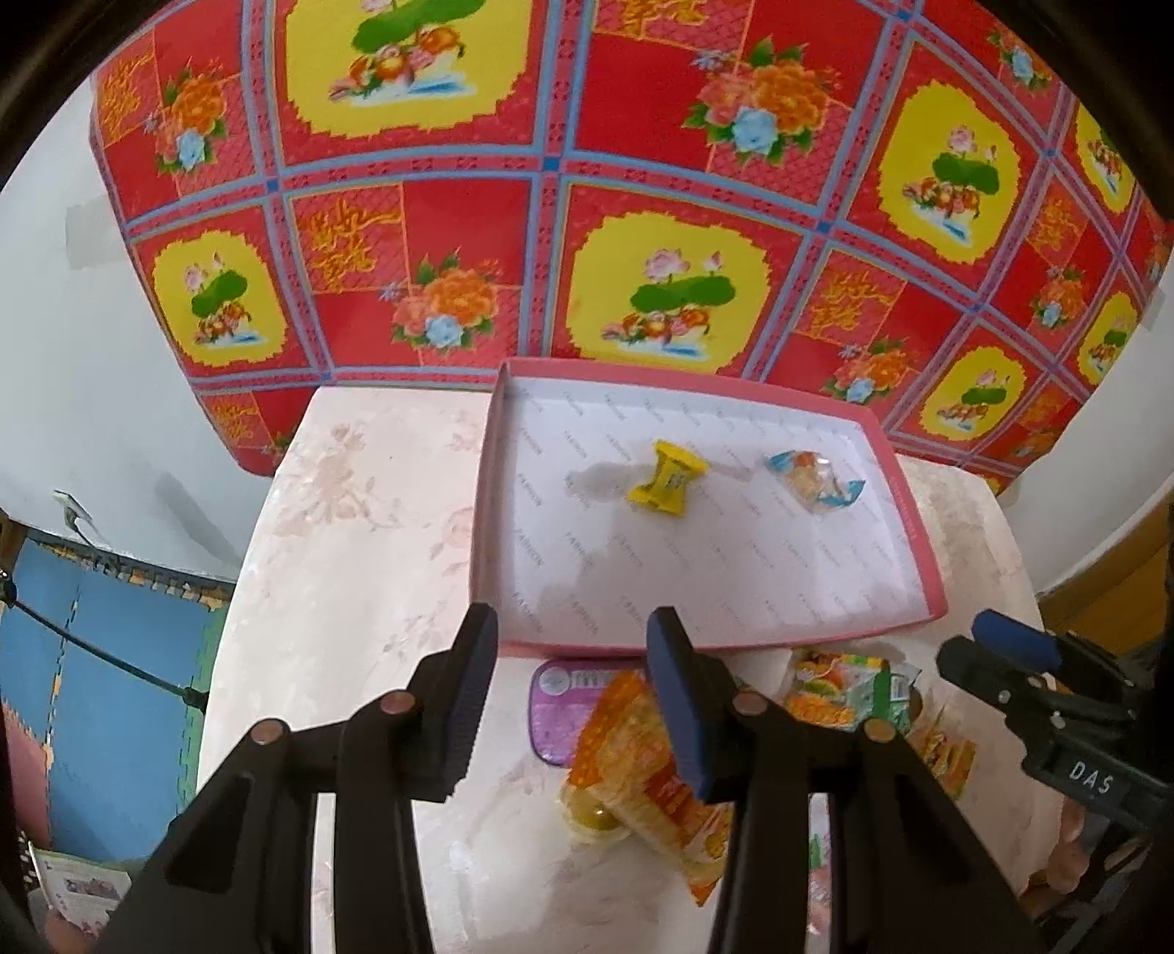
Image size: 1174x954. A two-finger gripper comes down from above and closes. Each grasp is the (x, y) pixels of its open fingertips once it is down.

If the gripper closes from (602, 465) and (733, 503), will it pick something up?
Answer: Yes

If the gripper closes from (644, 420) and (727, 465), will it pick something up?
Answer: No

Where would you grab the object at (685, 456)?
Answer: [[630, 466], [701, 501]]

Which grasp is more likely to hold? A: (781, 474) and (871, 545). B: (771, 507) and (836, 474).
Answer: B

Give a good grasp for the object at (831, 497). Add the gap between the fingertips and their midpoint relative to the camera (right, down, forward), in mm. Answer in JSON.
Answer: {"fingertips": [[759, 452], [850, 522]], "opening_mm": 80, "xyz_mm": [158, -8, 269]}

